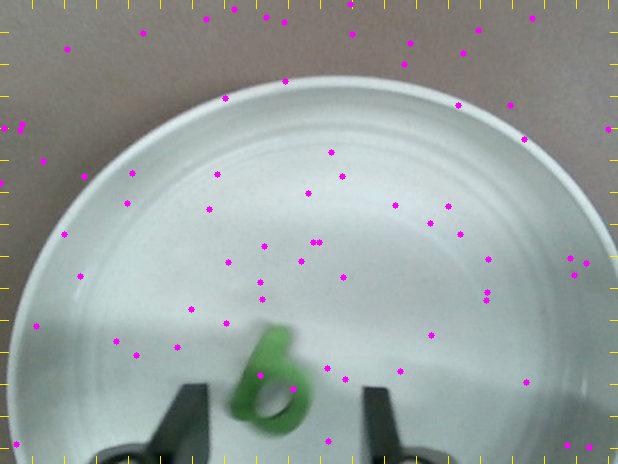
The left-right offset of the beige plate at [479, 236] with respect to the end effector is 6 cm right.
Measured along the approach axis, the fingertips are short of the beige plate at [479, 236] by 4 cm.
